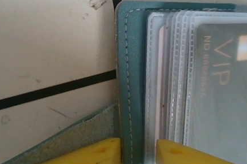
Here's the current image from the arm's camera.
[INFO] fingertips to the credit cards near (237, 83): 5.5 cm
